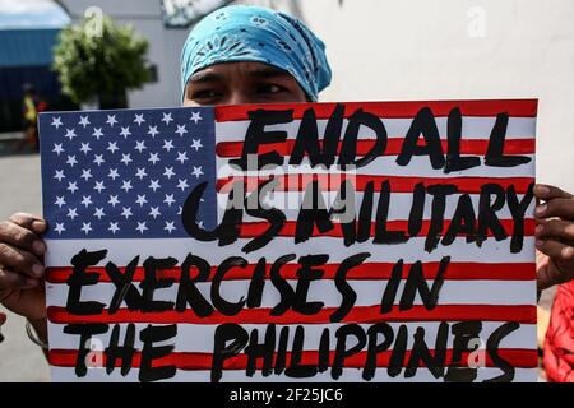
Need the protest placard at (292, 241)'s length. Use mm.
~613 millimetres.
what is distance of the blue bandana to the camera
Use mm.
~1154 millimetres.
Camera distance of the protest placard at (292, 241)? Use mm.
~1023 millimetres.
